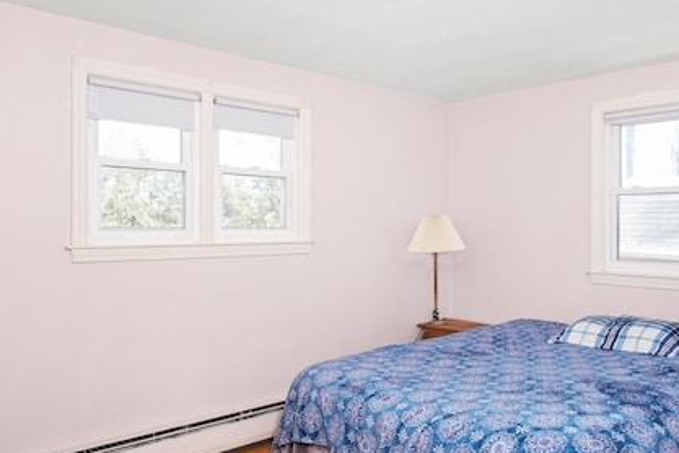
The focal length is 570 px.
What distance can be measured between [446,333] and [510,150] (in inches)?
58.4

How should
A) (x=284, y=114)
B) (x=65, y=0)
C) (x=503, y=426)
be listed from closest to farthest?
(x=503, y=426) → (x=65, y=0) → (x=284, y=114)

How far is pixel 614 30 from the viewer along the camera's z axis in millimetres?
2915

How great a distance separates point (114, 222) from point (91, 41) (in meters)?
0.95

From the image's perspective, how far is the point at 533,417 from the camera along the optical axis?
208 cm

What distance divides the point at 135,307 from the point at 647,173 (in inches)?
130

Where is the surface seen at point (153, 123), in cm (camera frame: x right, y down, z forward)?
(-103, -59, 331)

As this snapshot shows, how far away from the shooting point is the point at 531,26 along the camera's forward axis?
290 centimetres

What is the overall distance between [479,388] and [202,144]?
2095 millimetres

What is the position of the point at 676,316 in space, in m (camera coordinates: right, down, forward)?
(2.11, 0.57, 3.46)

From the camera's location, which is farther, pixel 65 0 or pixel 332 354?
pixel 332 354

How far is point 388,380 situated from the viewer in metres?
2.63

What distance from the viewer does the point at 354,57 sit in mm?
3563

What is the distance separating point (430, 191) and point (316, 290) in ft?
4.48

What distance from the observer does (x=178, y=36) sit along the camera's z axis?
3228 millimetres

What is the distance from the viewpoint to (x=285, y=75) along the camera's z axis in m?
3.81

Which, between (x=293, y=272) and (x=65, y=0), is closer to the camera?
(x=65, y=0)

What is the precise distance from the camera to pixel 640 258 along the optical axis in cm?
373

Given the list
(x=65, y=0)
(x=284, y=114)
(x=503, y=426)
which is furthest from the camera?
(x=284, y=114)

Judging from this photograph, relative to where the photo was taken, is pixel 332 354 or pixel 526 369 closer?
pixel 526 369

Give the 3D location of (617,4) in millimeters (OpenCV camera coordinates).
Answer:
(1303, -1039, 2559)

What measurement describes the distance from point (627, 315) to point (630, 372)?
3.51 feet

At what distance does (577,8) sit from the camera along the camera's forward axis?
8.66 ft
